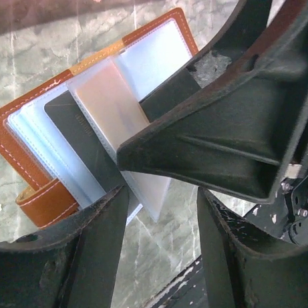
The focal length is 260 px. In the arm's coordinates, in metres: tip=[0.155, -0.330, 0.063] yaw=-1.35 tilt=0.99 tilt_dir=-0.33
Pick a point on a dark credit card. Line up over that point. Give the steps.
Dark credit card: at (80, 134)
Going straight down, the gripper lands at: (155, 189)
Offset right in the picture ≈ -0.045 m
Offset up in the picture ≈ 0.035 m
Picture right, in the arm's axes = (cos(yaw), sin(yaw)) = (cos(-1.35), sin(-1.35)) = (0.219, -0.976)
Picture up, in the arm's axes = (-sin(yaw), cos(yaw)) = (0.976, 0.219)
Move = offset right × picture right + offset up × picture up = -0.045 × (0.219, -0.976) + 0.035 × (0.976, 0.219) = (0.024, 0.052) m
Goal = tip + move = (0.155, -0.330) + (0.024, 0.052) = (0.179, -0.278) m
Distance to move = √(0.024² + 0.052²) = 0.057 m
Lined up before the move (within 0.02 m)? 0.057 ≥ 0.02, so no
